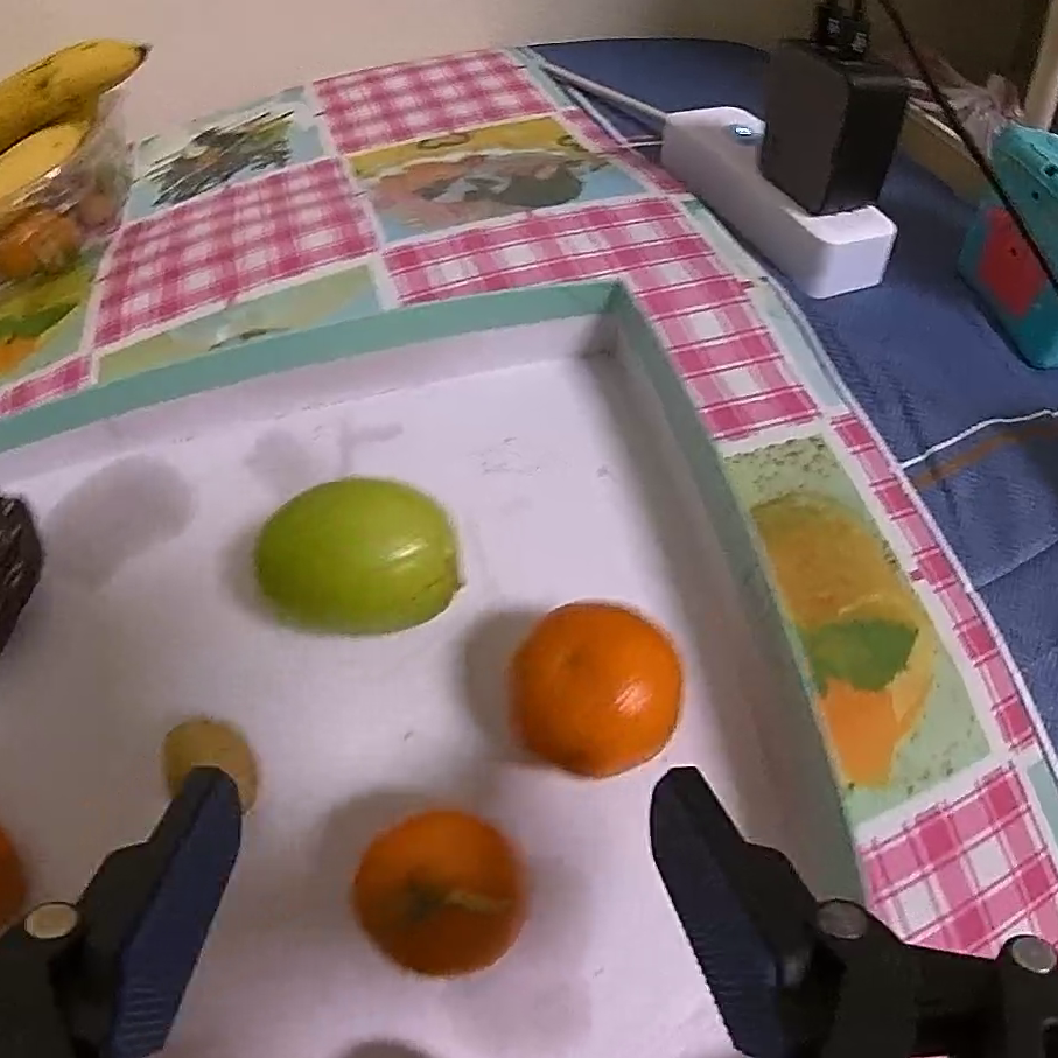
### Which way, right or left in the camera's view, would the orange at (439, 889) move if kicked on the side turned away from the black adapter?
right

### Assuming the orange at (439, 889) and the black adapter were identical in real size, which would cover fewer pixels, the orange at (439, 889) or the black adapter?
the black adapter

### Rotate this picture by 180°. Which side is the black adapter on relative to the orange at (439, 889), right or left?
left

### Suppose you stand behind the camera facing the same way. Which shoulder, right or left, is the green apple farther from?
right

